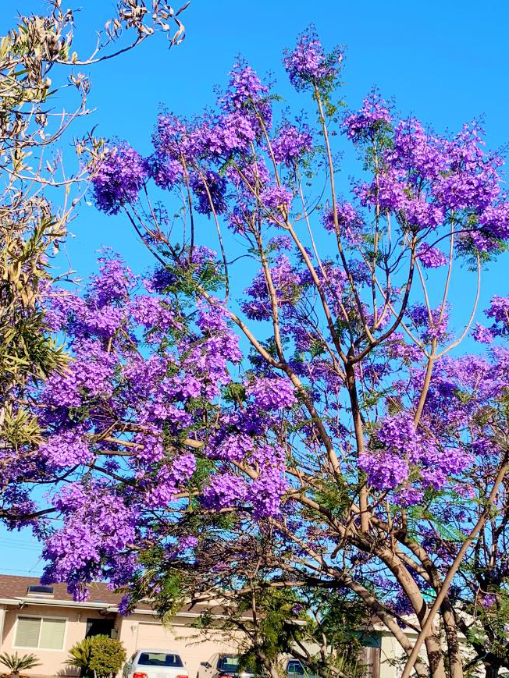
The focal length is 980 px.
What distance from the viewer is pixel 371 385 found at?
10.2 metres

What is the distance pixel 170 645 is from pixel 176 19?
32.1 metres

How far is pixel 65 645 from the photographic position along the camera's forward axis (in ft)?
118

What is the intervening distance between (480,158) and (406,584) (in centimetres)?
392

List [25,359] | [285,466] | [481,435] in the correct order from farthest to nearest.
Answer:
[481,435], [285,466], [25,359]

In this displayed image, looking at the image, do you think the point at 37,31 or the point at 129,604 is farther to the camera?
the point at 129,604

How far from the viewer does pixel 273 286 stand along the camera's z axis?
9.45 metres

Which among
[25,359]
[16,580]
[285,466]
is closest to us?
[25,359]

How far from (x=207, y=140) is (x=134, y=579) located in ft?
13.4

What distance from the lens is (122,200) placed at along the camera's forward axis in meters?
9.47

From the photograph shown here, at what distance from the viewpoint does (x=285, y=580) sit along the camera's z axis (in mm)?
8971

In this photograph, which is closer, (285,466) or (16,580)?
(285,466)

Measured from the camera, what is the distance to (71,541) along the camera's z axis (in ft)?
23.2

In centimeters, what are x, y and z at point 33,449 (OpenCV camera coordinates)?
(-155, 78, 696)

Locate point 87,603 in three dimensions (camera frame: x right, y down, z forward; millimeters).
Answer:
(-6236, 9821, 35971)

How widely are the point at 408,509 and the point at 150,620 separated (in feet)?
93.5

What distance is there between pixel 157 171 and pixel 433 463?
380cm

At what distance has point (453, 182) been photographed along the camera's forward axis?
878cm

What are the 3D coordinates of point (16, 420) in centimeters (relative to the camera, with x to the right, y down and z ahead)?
(-142, 49, 597)

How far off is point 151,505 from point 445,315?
3.66 metres

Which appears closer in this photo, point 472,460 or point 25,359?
point 25,359

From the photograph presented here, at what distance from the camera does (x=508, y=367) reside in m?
10.0

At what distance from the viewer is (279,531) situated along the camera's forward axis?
8691 millimetres
